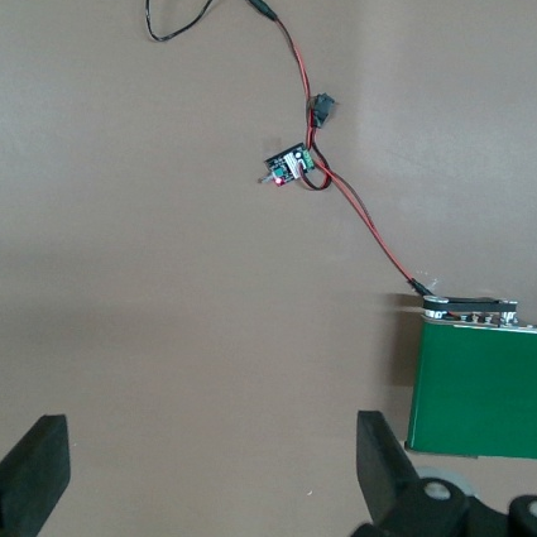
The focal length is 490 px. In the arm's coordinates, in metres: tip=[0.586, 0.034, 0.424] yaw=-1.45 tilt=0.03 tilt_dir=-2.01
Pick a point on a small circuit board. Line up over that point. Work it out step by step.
Small circuit board: pixel (292, 163)
Where the gripper would land: (230, 254)
Offset right in the image ≈ 0.076 m
Offset up in the image ≈ 0.107 m
Image right, in the arm's axes = (cos(yaw), sin(yaw)) = (cos(-1.45), sin(-1.45)) = (0.121, -0.993)
Image up, in the arm's axes = (-sin(yaw), cos(yaw)) = (0.993, 0.121)
Move = offset right × image right + offset up × image up = 0.076 × (0.121, -0.993) + 0.107 × (0.993, 0.121) = (0.115, -0.063) m
Goal = tip + move = (0.586, 0.034) + (0.115, -0.063) = (0.701, -0.029) m
Distance to move = √(0.115² + (-0.063)²) = 0.131 m
Lined up to begin with (within 0.02 m)? 0.131 ≥ 0.02, so no
